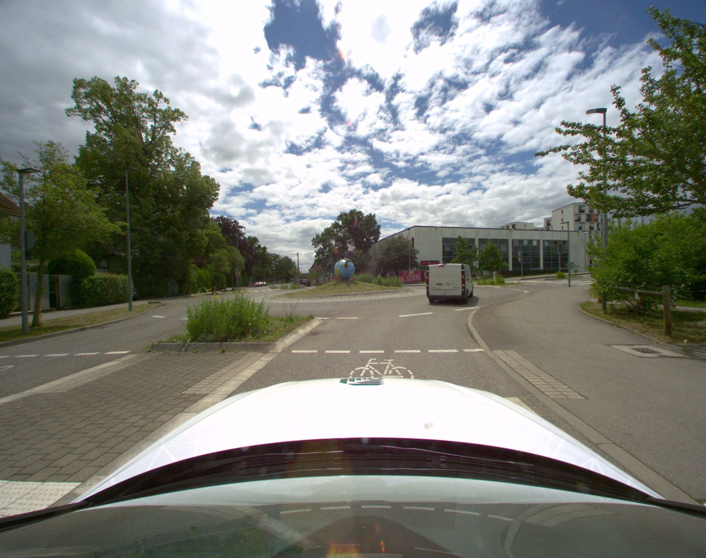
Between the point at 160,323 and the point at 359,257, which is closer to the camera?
the point at 160,323

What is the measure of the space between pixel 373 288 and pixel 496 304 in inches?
402

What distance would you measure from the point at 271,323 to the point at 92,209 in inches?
363

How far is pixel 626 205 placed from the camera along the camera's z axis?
6.23m

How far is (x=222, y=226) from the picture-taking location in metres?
77.0

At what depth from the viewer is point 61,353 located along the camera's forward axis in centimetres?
607

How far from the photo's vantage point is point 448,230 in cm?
4996

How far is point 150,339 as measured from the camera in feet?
23.2

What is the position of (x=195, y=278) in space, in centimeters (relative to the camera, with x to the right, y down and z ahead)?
(-2293, 19, 3722)

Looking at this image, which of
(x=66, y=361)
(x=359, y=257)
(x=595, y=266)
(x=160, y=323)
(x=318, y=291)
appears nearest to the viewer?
(x=66, y=361)

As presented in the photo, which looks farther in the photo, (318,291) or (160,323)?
(318,291)

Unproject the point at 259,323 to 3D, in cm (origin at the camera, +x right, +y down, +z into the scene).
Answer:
(-265, 122, 714)

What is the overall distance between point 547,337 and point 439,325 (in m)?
2.63

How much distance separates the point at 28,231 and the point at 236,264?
39.0 m

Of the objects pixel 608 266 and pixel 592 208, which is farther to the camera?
pixel 608 266

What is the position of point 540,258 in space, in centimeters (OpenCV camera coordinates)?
(3839, -399, 5564)

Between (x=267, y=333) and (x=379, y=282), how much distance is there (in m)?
19.5

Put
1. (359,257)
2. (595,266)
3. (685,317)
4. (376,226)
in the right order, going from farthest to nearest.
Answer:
(376,226)
(359,257)
(595,266)
(685,317)

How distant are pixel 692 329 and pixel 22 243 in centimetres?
1786

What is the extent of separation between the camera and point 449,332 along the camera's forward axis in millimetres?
6777

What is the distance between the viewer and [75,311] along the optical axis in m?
15.5

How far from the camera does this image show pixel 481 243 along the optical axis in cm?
5185

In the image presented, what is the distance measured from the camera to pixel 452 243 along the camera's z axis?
50.2 meters
